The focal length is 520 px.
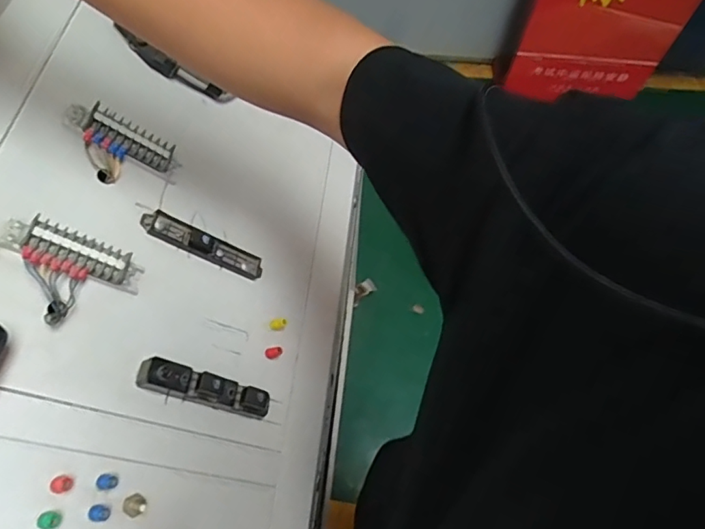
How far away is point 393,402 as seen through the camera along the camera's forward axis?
5.510ft

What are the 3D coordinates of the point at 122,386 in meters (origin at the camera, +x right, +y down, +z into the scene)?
(-0.215, 0.114, 0.484)

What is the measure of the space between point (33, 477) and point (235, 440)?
18.5cm

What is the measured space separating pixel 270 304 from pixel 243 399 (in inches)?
5.05

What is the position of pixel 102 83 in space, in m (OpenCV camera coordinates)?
(-0.250, -0.181, 0.519)

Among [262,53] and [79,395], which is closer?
[262,53]

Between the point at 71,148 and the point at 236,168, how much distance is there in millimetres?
187

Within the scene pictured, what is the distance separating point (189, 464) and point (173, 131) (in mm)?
349

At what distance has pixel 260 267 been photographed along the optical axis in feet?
2.06

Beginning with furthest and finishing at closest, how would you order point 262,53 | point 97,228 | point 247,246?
1. point 247,246
2. point 97,228
3. point 262,53

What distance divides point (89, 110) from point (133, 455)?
33.6cm

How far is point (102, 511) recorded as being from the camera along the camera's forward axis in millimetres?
434

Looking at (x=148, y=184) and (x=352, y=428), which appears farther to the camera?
(x=352, y=428)

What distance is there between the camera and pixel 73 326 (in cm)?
46.5

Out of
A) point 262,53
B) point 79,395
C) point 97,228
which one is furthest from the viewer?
point 97,228

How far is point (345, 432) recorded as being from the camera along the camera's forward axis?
1.59 m

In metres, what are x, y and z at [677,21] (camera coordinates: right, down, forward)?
(1.343, -1.002, 2.136)

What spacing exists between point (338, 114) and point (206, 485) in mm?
378

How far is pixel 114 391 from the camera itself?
0.48 meters

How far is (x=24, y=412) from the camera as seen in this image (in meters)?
0.42

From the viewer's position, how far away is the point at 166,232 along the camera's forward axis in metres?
0.56

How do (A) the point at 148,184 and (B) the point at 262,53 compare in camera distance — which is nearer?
(B) the point at 262,53

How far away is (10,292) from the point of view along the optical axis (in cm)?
44.1
